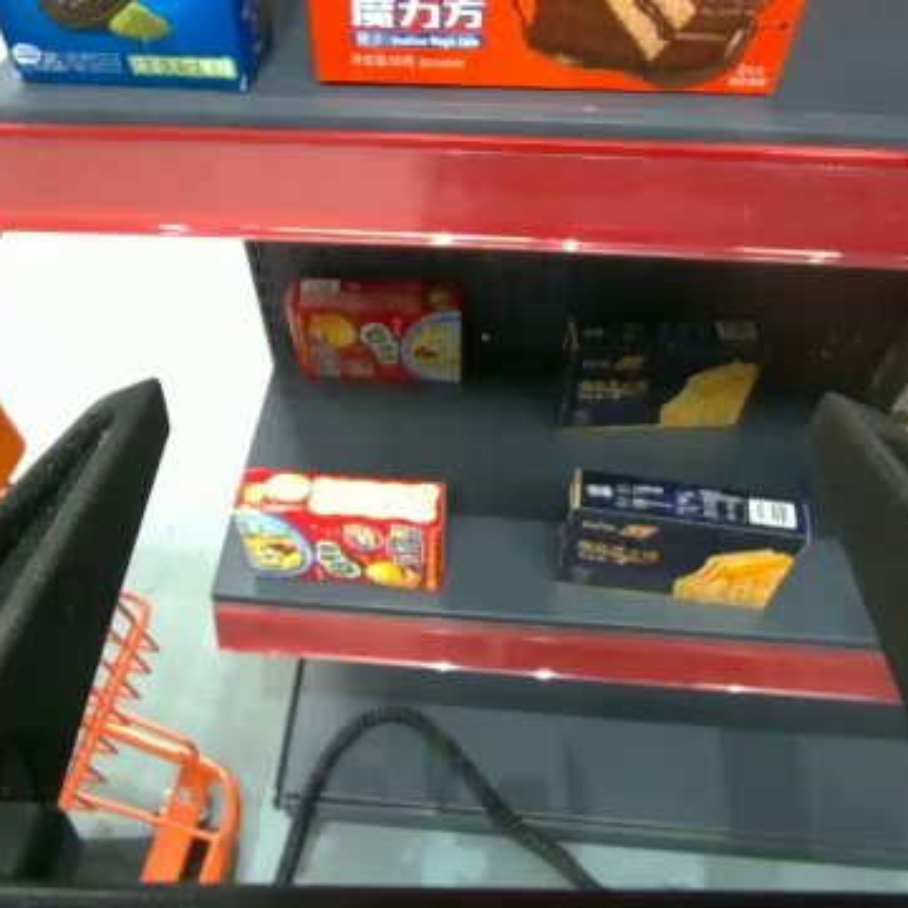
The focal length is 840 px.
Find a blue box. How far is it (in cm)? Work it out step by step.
Pixel: (81, 41)
Endpoints: (8, 45), (263, 45)
Size in pixels = 263 - 8 = 255 px
True size ≈ 9.4 cm
Depth = focal length * true size / size in pixels = 840 * 9.4 / 255 = 31.0 cm
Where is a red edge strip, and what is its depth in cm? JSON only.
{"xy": [732, 667], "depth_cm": 65.9}
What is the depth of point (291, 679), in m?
1.048
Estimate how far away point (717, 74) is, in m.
0.302
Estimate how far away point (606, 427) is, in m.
0.750
